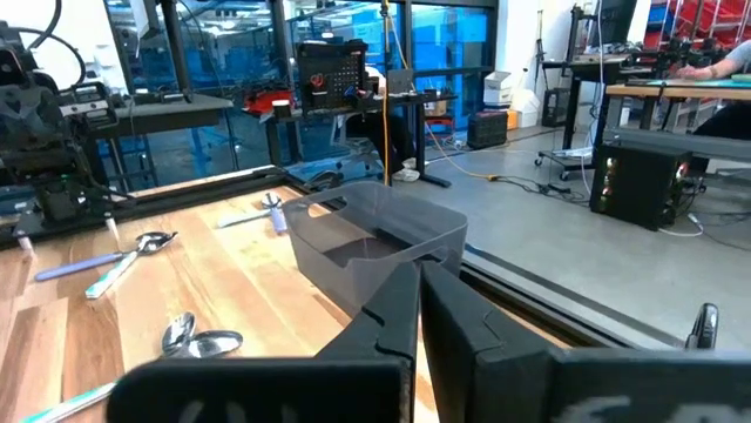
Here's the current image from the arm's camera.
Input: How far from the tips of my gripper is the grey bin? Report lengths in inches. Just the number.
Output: 16.1
